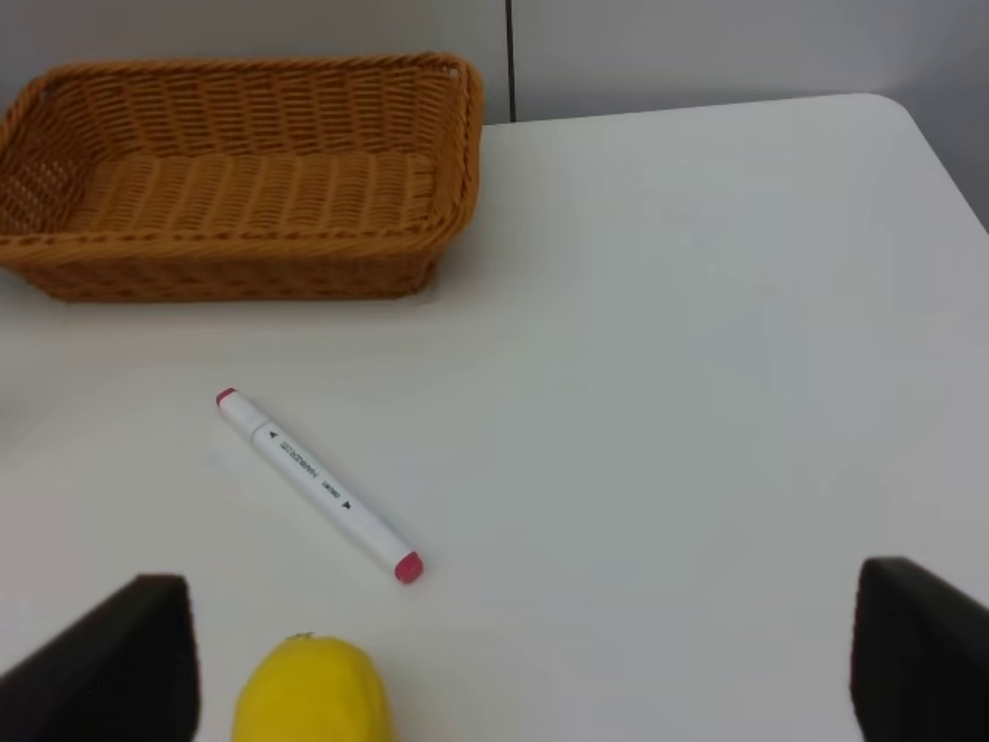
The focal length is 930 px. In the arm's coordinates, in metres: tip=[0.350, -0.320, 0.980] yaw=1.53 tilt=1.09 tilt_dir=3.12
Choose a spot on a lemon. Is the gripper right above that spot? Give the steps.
Lemon: pixel (312, 693)
Where the gripper would land: below the image
Error right in the image ≈ -0.076 m
Error up in the image ≈ 0.076 m
Image right, in the arm's axes = (cos(yaw), sin(yaw)) = (cos(1.53), sin(1.53)) = (0.041, 0.999)
Image up, in the arm's axes = (-sin(yaw), cos(yaw)) = (-0.999, 0.041)
Move = error right * image right + error up * image up = -0.076 * (0.041, 0.999) + 0.076 * (-0.999, 0.041) = (-0.079, -0.073) m
Target = tip + move = (0.350, -0.320) + (-0.079, -0.073) = (0.271, -0.393) m
Length of the move = sqrt((-0.079)^2 + (-0.073)^2) = 0.108 m
Lined up (within 0.02 m)? 0.108 >= 0.02, so no
